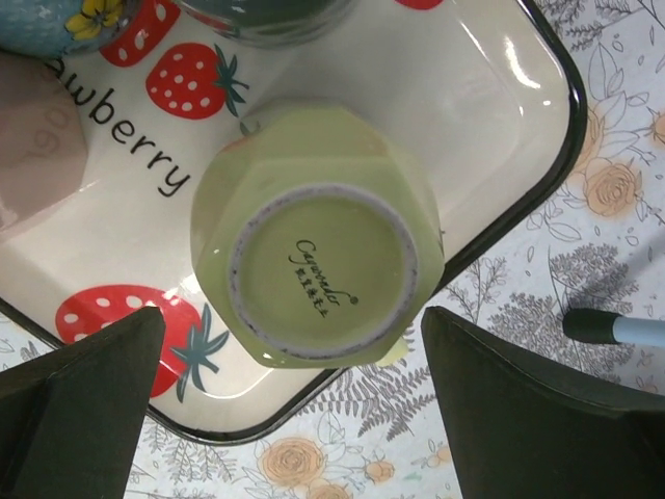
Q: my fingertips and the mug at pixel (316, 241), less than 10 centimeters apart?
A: yep
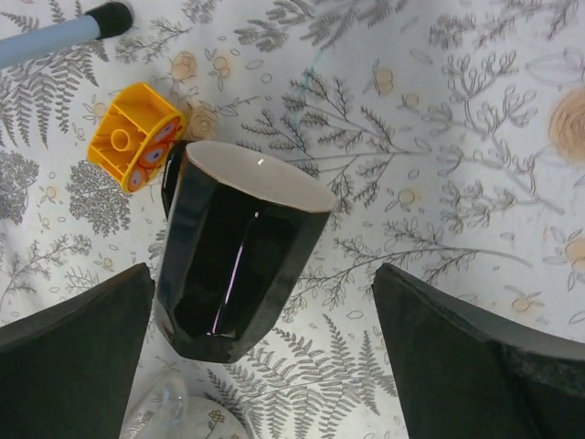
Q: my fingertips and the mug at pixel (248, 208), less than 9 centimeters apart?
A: yep
